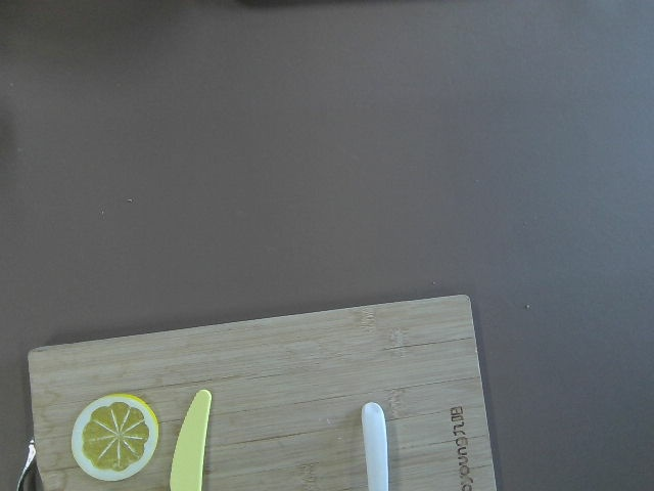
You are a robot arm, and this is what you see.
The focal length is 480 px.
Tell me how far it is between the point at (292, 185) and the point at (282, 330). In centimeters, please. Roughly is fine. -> ~12 cm
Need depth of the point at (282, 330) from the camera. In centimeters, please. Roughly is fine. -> ~36 cm
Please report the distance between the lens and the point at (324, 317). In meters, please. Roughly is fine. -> ~0.36 m
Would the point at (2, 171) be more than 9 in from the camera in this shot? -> yep
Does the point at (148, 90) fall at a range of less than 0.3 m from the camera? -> nope
